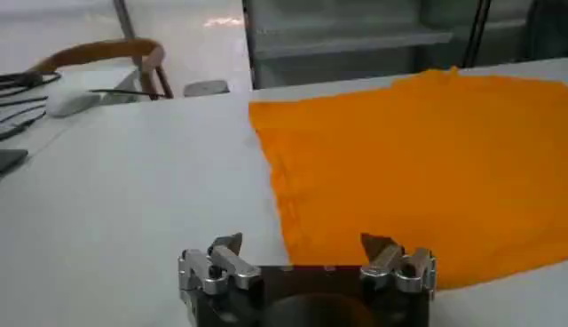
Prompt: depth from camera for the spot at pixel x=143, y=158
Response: I'd estimate 432 mm.

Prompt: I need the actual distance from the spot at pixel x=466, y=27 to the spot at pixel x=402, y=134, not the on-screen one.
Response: Around 1176 mm, point to point.

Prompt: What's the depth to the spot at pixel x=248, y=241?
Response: Estimated at 284 mm.

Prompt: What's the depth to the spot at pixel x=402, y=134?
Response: Its depth is about 435 mm.

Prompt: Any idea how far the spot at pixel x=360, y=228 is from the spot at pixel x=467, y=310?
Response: Looks like 105 mm.

